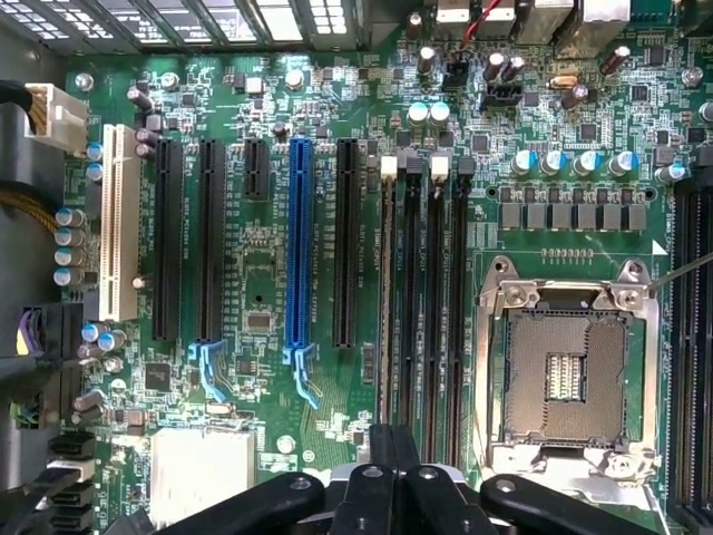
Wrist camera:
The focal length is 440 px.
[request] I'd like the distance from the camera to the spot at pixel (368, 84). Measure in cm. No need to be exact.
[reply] Around 20 cm
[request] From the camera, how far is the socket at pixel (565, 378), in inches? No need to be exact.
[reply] Around 7 in
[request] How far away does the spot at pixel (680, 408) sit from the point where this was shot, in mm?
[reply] Around 181 mm
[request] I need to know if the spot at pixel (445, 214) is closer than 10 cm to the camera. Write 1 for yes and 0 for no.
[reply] 0
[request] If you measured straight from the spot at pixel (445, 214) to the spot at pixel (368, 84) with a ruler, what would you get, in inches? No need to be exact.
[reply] Around 3 in
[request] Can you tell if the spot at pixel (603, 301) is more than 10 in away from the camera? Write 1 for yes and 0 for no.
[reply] 0
